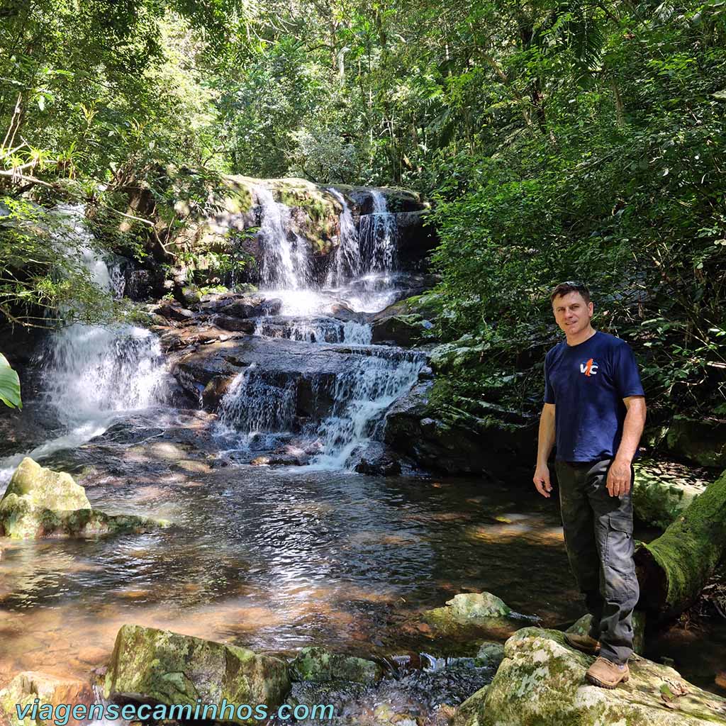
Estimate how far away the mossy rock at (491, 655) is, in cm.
347.3
